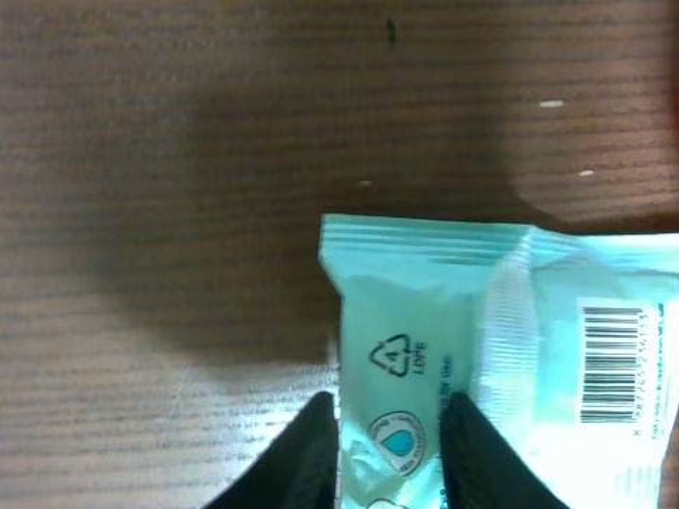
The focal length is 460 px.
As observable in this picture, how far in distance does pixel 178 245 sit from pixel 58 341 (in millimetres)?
36

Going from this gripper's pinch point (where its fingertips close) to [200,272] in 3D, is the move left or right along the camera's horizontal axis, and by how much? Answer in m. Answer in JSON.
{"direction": "left", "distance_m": 0.039}

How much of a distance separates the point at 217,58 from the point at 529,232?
0.248ft

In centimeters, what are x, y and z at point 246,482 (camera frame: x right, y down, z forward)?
(-1.2, 3.0, 6.2)

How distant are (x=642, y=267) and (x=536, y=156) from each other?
36 mm

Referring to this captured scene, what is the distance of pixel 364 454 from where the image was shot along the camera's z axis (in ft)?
0.296

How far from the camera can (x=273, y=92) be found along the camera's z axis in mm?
96

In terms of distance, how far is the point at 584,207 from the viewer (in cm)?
10.1

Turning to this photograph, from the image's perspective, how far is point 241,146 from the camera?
0.099 m

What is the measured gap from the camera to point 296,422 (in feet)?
0.266

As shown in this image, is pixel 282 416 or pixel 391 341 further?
pixel 282 416

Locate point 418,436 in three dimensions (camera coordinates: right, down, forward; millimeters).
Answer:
(16, 36, 89)

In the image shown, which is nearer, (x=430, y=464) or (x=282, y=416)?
(x=430, y=464)

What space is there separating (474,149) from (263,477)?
2.96 inches

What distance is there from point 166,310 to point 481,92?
0.277 ft

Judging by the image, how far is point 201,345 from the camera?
0.109 meters

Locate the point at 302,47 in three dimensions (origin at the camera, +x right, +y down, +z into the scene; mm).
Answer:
(-7, -42, 94)

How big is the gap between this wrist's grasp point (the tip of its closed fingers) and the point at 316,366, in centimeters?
2.2

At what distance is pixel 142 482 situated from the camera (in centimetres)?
11.7

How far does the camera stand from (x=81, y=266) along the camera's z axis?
0.105 meters

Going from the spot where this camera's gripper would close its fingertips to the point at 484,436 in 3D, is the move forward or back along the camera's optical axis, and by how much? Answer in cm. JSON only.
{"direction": "back", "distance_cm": 2.4}

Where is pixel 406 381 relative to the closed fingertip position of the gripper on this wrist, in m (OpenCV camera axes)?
(0.005, -0.009, -0.004)

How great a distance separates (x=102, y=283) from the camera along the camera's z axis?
10.6 cm
